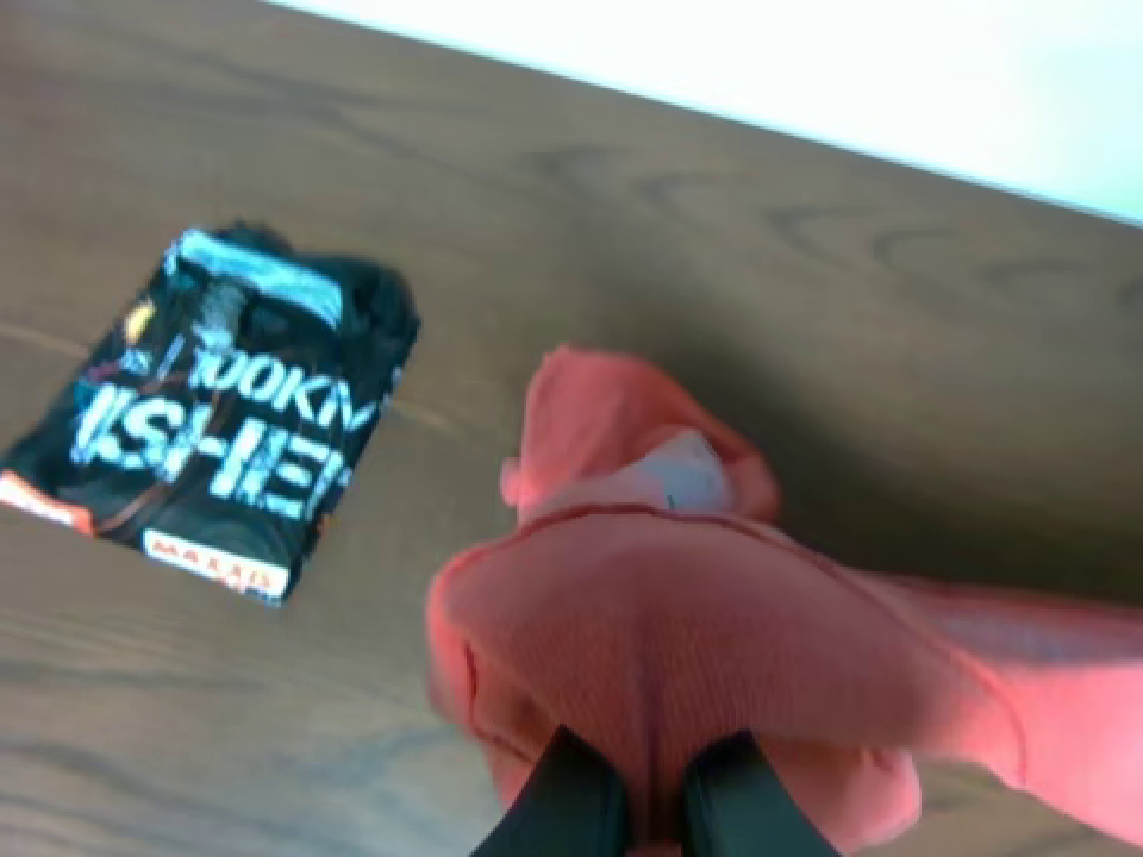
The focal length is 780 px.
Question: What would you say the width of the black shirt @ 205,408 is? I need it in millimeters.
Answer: 189 mm

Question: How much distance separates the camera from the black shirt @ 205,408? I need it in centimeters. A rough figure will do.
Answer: 48 cm

